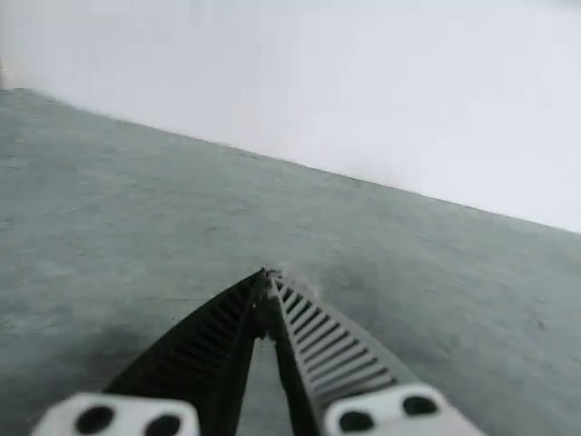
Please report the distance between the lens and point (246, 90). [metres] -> Roughly 0.434 m.
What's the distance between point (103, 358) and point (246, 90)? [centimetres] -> Roughly 30.3 cm.
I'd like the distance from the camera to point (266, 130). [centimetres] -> Roughly 45.1 cm.
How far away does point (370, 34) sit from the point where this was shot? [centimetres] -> Roughly 38.2 cm.
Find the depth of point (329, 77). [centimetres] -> Roughly 40.9 cm.
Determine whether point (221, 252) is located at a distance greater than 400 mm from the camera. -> No.
